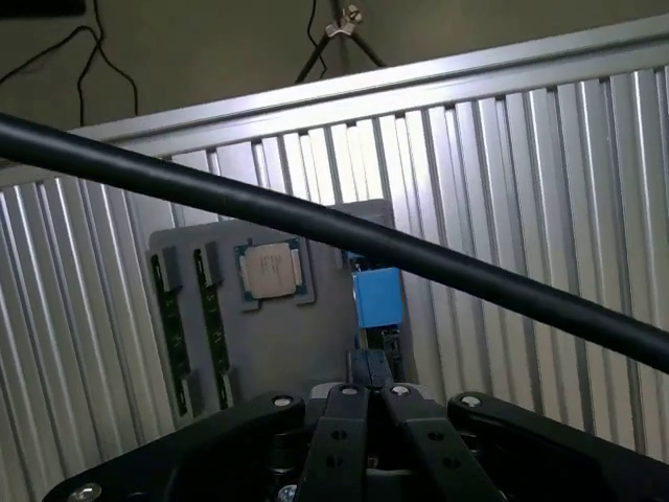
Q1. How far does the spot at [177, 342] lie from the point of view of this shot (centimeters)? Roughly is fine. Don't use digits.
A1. Thirty-four centimetres.

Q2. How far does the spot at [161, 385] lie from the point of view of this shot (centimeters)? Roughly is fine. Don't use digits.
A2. Thirty-seven centimetres.

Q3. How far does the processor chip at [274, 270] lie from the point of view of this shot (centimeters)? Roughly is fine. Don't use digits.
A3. Thirty-three centimetres.

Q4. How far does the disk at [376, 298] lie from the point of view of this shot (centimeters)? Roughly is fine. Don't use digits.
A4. Eighteen centimetres.

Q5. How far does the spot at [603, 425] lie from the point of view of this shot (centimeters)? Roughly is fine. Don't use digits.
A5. Thirty-four centimetres.

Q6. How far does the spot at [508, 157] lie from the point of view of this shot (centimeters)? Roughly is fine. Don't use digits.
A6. Thirty-three centimetres.

